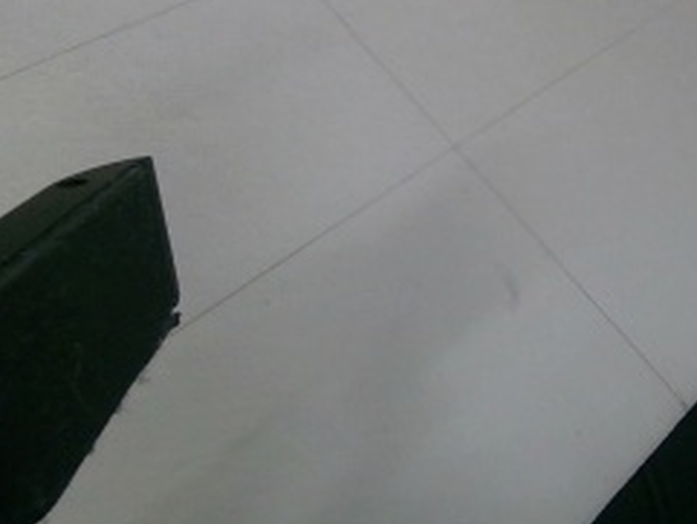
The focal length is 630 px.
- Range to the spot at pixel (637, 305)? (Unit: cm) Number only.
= 18.6
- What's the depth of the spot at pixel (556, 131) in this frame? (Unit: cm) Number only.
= 20.8
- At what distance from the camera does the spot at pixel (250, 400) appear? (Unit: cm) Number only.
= 16.7
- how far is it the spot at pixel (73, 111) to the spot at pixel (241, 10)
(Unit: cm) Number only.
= 6.3
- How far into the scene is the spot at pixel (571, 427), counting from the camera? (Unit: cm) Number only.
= 17.1
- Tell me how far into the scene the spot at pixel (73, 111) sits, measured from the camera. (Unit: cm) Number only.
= 19.4
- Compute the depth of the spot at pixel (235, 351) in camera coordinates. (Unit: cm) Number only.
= 17.1
